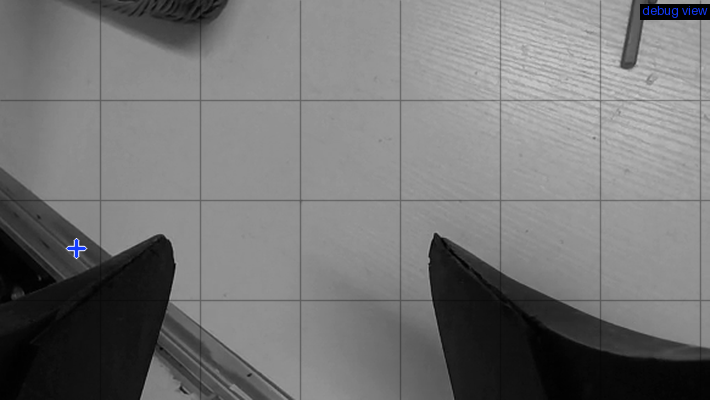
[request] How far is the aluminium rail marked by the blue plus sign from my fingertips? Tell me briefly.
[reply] Close to 39 cm.
